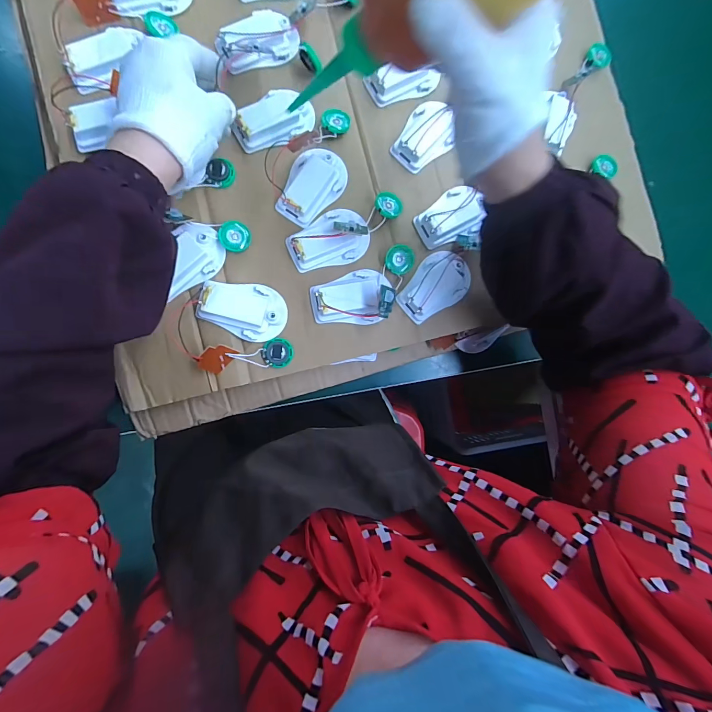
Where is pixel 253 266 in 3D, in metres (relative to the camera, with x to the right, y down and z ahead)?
(-0.100, -0.087, 0.347)

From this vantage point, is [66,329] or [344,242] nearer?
[66,329]

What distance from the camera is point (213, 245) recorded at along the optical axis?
331 mm

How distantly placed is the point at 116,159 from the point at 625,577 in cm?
37.9

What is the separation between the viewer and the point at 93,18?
1.063 feet

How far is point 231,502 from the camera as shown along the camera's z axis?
261 mm

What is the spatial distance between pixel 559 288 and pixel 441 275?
0.114 m

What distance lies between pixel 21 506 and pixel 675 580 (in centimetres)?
34.1

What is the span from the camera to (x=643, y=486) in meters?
0.227

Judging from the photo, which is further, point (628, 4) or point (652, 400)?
point (628, 4)

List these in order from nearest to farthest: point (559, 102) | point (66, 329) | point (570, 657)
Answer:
point (570, 657)
point (66, 329)
point (559, 102)

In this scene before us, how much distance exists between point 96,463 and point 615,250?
0.382m

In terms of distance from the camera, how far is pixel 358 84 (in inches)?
14.37

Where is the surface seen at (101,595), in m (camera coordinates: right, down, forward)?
(-0.137, 0.129, 0.191)

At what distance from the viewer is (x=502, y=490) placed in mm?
248

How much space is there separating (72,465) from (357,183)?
13.04 inches

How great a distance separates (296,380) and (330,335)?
62 mm

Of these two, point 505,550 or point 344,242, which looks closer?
point 505,550

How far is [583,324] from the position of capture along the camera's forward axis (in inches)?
10.71

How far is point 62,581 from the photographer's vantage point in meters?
0.175

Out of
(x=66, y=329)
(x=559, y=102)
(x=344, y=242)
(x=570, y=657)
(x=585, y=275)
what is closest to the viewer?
(x=570, y=657)

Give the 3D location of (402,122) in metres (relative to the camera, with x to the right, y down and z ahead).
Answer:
(0.049, -0.243, 0.369)

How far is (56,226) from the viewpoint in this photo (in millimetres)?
199
